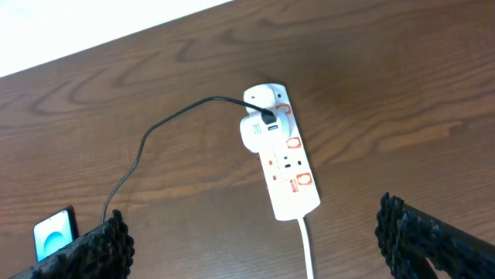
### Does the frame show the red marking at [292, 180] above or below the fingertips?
above

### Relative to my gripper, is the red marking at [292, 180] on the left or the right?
right

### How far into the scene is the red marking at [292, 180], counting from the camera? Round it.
~35 centimeters

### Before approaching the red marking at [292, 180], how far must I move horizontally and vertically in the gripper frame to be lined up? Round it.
right: 6 centimeters, down: 13 centimeters

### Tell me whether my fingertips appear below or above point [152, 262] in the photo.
above

